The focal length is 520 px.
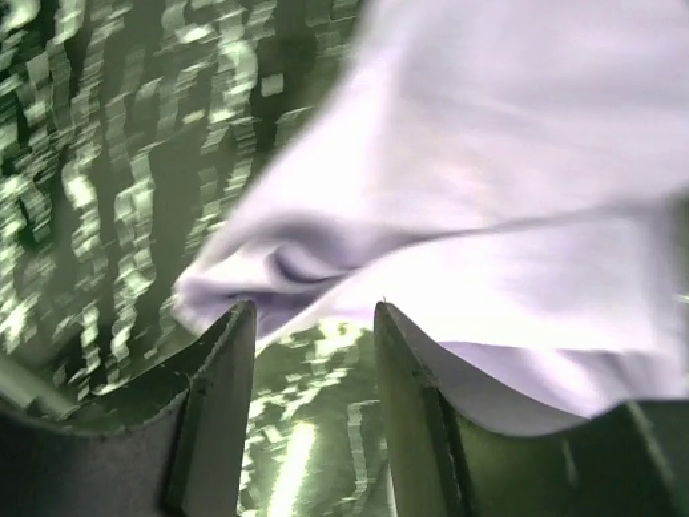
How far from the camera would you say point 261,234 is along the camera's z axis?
26.7 cm

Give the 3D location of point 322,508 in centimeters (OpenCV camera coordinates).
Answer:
(-1.4, 16.2, 33.9)

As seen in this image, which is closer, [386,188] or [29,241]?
[386,188]

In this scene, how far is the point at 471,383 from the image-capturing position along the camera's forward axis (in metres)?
0.089

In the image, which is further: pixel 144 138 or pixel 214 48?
pixel 144 138

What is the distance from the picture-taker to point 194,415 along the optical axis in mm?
78

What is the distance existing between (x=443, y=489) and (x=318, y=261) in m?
0.188

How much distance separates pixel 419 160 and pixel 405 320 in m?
0.111

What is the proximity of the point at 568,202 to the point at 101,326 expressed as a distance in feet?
1.109

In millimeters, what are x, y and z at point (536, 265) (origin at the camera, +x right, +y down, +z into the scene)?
(75, 3, 208)

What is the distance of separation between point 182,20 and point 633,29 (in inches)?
9.20

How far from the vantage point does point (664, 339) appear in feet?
0.695

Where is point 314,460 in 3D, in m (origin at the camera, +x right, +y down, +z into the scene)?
(-0.019, 0.128, 0.332)

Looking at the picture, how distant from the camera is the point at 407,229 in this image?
0.227 meters

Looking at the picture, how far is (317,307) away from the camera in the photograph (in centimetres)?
25.8

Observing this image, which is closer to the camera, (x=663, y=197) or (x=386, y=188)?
(x=663, y=197)

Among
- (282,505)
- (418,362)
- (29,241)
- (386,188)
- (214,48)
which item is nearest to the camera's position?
(418,362)

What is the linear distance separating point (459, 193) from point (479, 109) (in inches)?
1.36

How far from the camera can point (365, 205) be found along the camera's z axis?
23.4 centimetres

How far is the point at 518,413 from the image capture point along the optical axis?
0.073 m

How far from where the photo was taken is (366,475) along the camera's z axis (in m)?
0.318

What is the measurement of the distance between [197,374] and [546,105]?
0.554 feet

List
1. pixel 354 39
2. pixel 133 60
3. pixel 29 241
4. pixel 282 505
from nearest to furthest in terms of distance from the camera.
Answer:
pixel 354 39 → pixel 133 60 → pixel 282 505 → pixel 29 241
